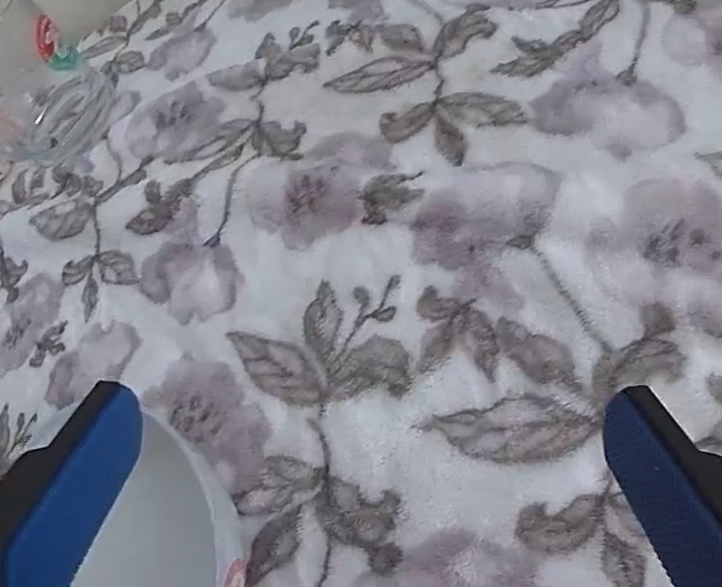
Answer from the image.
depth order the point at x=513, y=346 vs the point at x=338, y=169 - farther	point at x=338, y=169
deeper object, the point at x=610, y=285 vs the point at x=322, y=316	point at x=322, y=316
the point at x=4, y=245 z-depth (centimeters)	36
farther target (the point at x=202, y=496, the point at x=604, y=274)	point at x=604, y=274
